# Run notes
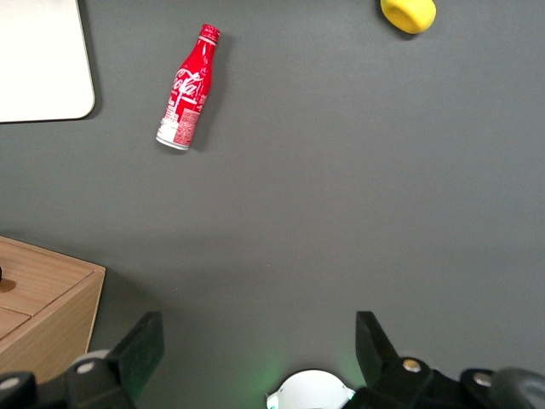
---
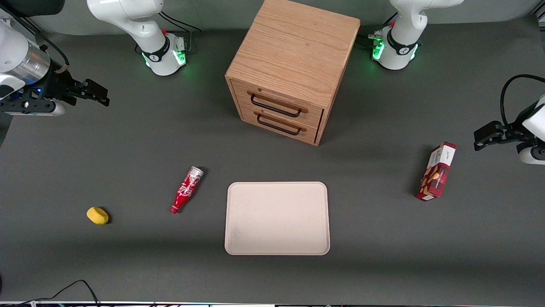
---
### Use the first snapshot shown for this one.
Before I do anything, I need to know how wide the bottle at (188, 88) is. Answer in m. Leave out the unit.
0.052

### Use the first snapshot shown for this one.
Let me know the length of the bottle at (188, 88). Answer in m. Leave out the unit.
0.189

